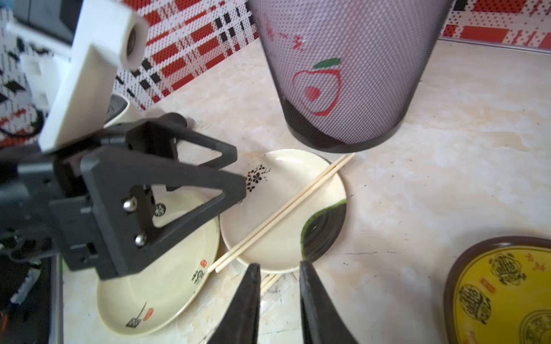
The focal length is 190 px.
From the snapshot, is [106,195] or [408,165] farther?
[408,165]

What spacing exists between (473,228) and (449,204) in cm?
2.7

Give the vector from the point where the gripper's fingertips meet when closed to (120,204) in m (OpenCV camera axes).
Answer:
(-0.085, -0.033, 0.009)

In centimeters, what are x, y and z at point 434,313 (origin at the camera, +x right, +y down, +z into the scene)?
(13.0, 11.2, 16.0)

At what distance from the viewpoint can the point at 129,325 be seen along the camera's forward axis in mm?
196

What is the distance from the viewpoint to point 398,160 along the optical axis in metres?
0.248

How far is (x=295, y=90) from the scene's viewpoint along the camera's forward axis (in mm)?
232

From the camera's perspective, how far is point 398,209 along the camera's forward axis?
214 millimetres

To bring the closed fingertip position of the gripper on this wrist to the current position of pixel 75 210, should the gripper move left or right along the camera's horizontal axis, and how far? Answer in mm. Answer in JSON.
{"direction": "left", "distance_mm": 106}

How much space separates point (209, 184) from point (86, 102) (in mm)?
85

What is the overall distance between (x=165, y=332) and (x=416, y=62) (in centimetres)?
36.9

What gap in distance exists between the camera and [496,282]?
15.7 cm

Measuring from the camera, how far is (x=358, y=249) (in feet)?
0.654

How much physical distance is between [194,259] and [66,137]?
170mm

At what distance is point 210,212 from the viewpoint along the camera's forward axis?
13.2cm

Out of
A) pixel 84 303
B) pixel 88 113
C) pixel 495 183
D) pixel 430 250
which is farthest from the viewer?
pixel 84 303

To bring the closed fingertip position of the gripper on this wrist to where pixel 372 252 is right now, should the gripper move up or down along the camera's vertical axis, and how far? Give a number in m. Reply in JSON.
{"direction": "down", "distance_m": 0.028}

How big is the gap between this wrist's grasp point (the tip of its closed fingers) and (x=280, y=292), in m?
0.116

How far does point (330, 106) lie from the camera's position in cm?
22.6

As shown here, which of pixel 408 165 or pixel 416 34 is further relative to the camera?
pixel 408 165

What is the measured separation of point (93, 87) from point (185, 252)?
0.187 meters

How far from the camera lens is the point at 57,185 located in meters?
0.097

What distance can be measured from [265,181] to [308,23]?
6.87 inches

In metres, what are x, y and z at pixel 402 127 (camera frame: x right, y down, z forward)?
(0.179, -0.055, 0.276)

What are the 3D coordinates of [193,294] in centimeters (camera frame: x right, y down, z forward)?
(-8.5, 11.7, 19.3)

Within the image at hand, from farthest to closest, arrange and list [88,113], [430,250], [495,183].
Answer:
[495,183], [430,250], [88,113]

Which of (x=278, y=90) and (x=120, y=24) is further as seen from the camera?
(x=278, y=90)
